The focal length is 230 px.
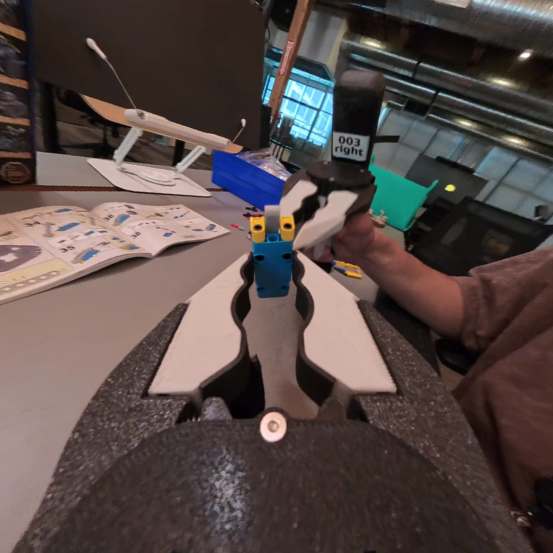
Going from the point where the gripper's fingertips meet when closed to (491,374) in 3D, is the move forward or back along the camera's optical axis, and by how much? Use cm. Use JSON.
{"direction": "forward", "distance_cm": 11.6}

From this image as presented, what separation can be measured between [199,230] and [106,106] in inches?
8.70

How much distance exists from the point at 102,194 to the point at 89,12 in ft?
0.777

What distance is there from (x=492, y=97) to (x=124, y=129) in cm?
550.9

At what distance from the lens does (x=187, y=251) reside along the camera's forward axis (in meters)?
0.348

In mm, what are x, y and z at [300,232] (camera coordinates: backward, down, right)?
(-193, -36, 20)

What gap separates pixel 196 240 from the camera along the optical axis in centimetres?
37.5

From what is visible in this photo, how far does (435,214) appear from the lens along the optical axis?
295.3 cm

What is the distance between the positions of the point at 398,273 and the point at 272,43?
20.820 ft

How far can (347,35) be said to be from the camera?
429.0 centimetres

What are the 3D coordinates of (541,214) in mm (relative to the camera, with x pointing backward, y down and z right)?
(-4452, -1191, 5076)

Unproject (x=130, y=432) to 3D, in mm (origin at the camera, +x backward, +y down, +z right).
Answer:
(-54, 36, -34)

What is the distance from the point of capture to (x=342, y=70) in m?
4.933

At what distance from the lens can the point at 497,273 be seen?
0.344m

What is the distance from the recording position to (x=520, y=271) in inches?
12.70

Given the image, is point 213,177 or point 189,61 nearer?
point 189,61

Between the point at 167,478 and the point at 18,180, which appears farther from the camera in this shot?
the point at 18,180

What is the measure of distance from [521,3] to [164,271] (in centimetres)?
401.0

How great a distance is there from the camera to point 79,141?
2454 millimetres

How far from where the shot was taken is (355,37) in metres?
4.244

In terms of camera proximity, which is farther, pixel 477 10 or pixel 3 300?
pixel 477 10

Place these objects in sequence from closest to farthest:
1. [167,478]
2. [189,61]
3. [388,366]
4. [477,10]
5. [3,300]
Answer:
1. [167,478]
2. [388,366]
3. [3,300]
4. [189,61]
5. [477,10]

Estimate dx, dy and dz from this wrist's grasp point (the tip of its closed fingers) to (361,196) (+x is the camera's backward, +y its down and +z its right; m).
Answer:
(-0.078, -0.065, 0.085)

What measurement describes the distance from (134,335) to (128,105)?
0.381 meters

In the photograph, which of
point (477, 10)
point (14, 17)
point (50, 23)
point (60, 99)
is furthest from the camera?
point (477, 10)

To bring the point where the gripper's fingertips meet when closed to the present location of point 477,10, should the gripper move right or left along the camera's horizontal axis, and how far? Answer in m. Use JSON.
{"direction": "right", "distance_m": 2.019}

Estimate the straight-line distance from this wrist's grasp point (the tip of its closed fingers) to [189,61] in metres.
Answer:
0.499
